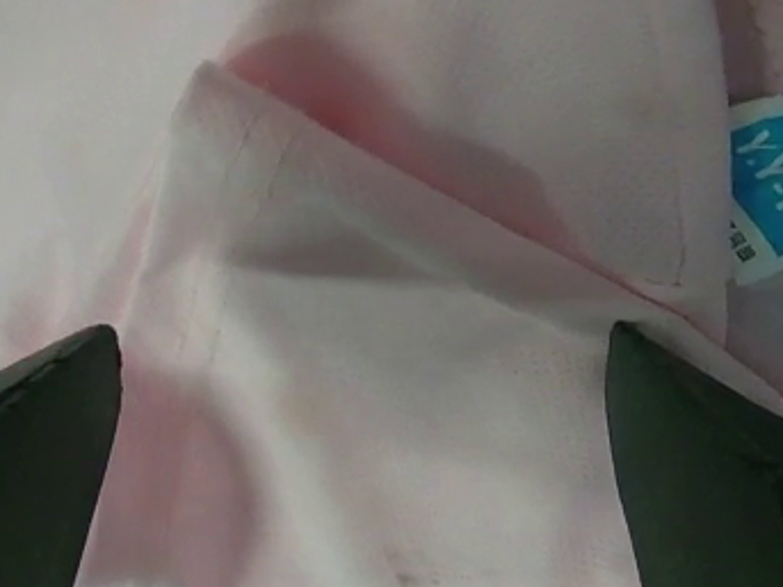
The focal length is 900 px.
Check whether the end effector's approach axis comes within 1 cm of the pink cloth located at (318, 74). No.
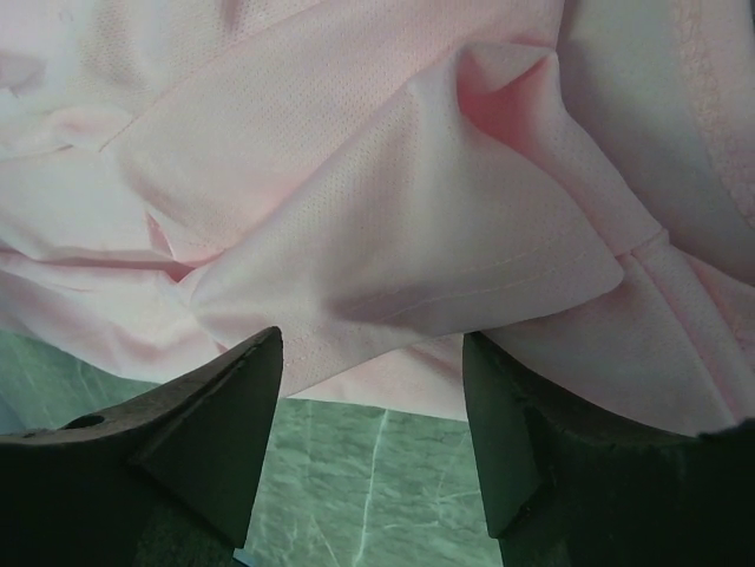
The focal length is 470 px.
Check whether the end effector's approach axis comes within 2.5 cm of the pink cloth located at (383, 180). No.
